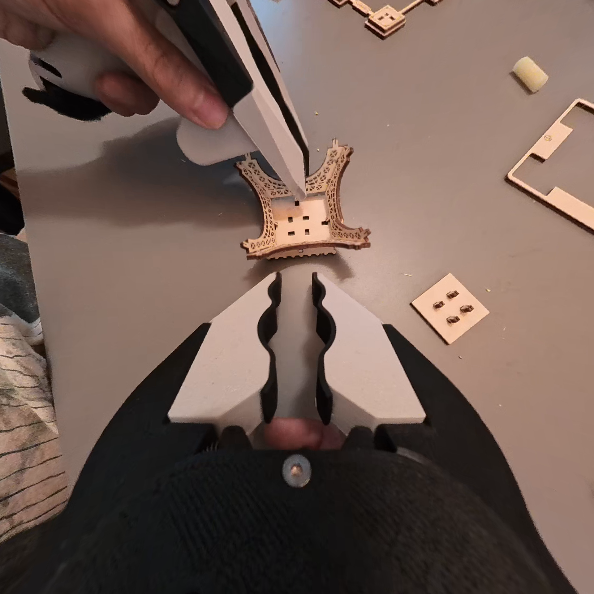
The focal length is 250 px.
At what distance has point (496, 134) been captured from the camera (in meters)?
0.18

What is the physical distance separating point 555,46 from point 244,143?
0.884 feet

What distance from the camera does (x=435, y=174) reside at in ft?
0.58

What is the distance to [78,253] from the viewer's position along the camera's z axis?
184 millimetres

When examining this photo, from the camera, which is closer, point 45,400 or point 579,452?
point 579,452

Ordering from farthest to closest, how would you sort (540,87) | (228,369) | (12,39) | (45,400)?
(540,87) → (45,400) → (12,39) → (228,369)

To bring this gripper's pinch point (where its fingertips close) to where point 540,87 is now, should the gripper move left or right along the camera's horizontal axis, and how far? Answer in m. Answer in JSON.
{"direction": "right", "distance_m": 0.181}

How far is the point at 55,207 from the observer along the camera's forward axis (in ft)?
0.64

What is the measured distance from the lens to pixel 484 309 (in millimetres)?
149

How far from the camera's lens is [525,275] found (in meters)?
0.15

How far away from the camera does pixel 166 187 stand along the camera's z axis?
193 millimetres

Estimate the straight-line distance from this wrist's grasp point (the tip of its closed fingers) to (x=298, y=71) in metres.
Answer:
0.19

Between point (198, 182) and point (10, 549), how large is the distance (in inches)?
9.60

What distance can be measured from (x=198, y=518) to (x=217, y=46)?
148 millimetres

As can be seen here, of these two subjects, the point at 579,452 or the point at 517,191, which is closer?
the point at 579,452

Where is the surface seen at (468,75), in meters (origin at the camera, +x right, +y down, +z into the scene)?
(0.136, -0.176, 0.198)

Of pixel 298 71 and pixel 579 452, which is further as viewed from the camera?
pixel 298 71

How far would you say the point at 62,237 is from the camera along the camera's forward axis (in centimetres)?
18.8

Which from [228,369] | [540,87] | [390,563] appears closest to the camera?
[390,563]

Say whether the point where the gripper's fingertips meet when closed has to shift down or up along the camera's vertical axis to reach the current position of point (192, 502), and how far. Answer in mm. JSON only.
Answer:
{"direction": "down", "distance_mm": 52}

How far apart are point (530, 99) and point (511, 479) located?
0.27 m

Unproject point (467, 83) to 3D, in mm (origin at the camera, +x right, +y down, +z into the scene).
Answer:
(135, -168, 196)

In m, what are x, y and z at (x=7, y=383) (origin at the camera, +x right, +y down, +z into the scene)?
(-0.174, 0.052, 0.149)

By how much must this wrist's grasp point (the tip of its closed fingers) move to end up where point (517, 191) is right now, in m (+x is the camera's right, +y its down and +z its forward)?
(0.150, -0.057, 0.017)

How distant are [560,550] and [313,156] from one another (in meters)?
0.27

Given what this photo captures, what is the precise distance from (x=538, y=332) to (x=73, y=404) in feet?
0.94

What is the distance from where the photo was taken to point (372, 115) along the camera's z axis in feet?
0.64
